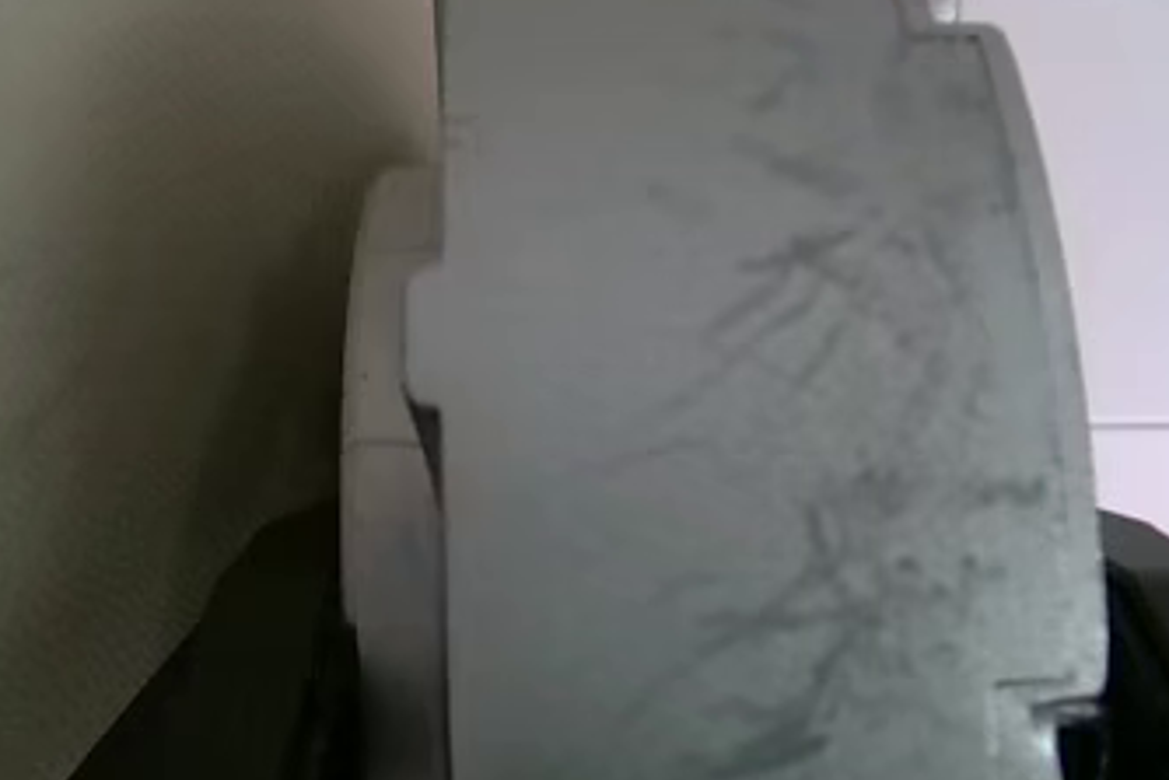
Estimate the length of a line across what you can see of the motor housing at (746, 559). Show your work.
Physical span ≈ 3.8 cm
Edge pixels: (344, 559), (1100, 559)
Span in pixels = 1100 − 344 = 756 px
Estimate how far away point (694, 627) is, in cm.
6.2
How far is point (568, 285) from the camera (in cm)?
6.6
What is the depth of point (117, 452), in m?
0.096
